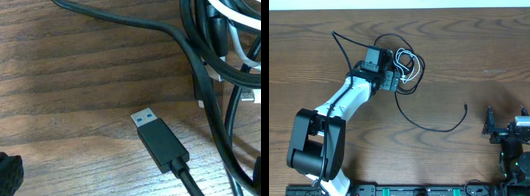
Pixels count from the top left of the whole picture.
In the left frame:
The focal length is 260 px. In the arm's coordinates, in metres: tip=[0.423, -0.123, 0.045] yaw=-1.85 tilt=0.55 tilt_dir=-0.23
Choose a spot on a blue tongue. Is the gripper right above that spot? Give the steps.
Blue tongue: at (139, 119)
Where the gripper would land: (140, 145)
Error right in the picture ≈ -0.001 m
Error up in the picture ≈ 0.014 m
Picture right, in the arm's axes = (cos(yaw), sin(yaw)) = (cos(-1.85), sin(-1.85)) = (-0.276, -0.961)
Picture up, in the arm's axes = (-sin(yaw), cos(yaw)) = (0.961, -0.276)
Move = error right × picture right + error up × picture up = -0.001 × (-0.276, -0.961) + 0.014 × (0.961, -0.276) = (0.014, -0.003) m
Goal = tip + move = (0.423, -0.123) + (0.014, -0.003) = (0.437, -0.126) m
Distance to move = √(0.014² + (-0.003)²) = 0.014 m
Lined up (within 0.02 m)? 0.014 < 0.02, so yes
